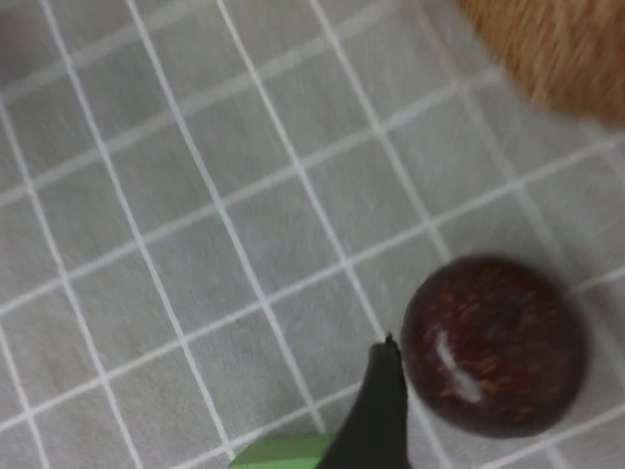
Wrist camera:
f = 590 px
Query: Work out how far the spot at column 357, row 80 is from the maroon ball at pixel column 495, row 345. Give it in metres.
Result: about 0.138 meters
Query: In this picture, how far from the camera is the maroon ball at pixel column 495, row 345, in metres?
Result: about 0.192 meters
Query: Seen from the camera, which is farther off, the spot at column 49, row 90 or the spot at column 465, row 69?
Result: the spot at column 49, row 90
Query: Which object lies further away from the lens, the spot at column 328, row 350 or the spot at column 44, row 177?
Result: the spot at column 44, row 177
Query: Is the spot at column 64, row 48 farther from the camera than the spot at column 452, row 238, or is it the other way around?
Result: the spot at column 64, row 48
